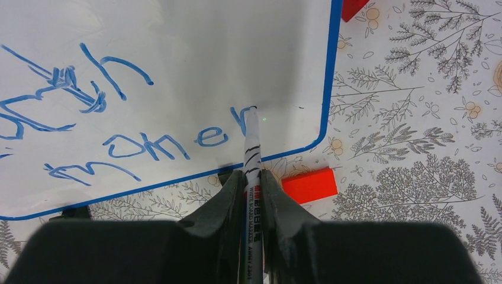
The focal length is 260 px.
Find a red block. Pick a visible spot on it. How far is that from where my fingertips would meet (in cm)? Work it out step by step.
Where the fingertips would meet: pixel (252, 176), depth ≈ 14.9 cm
Red block: pixel (309, 186), depth ≈ 24.7 cm
Ahead = object depth - fingertip depth = 24.7 - 14.9 = 9.8 cm
Right of the fingertips ≈ 5.5 cm
Down from the fingertips ≈ 2.2 cm
Distance = √(ahead² + right² + down²) = √(9.8² + 5.5² + 2.2²) = 11.5 cm
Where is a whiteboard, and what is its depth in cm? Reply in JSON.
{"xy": [135, 77], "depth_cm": 14.0}
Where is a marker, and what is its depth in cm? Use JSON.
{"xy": [251, 252], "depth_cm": 10.4}
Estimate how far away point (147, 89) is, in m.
0.148
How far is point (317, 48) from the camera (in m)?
0.146
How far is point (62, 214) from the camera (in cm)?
22.9
